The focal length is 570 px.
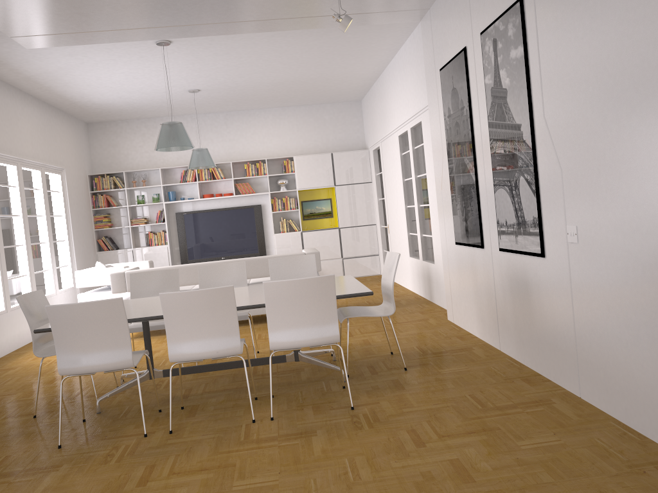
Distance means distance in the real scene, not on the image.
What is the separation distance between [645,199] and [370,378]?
246cm

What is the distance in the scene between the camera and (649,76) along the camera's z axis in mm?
2671

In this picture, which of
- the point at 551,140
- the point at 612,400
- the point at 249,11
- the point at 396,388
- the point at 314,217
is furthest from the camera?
the point at 314,217

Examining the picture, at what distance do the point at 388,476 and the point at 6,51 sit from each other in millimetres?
6269

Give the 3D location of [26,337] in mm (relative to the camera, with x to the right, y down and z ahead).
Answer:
(-3974, 1360, 7488)

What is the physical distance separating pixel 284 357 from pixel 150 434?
132cm

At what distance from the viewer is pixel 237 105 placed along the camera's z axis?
10719mm

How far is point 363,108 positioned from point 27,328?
23.3ft

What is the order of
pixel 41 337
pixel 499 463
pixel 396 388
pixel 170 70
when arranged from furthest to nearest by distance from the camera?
pixel 170 70 → pixel 41 337 → pixel 396 388 → pixel 499 463

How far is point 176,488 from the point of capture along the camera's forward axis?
2921 millimetres

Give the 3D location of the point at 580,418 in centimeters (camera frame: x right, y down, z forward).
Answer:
(146, 107, 330)

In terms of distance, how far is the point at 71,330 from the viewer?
362 centimetres

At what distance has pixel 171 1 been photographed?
16.5 ft

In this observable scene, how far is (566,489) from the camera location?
254cm

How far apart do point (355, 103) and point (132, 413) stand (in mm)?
8513

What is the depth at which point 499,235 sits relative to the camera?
15.1ft

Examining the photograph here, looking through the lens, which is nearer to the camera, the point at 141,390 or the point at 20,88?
the point at 141,390

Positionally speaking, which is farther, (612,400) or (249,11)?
(249,11)

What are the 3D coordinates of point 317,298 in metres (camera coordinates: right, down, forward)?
(-0.07, 0.42, 3.76)

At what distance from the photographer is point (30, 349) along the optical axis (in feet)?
23.3

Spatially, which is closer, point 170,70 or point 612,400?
point 612,400

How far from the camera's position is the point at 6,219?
290 inches

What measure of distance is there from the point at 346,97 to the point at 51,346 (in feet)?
25.2
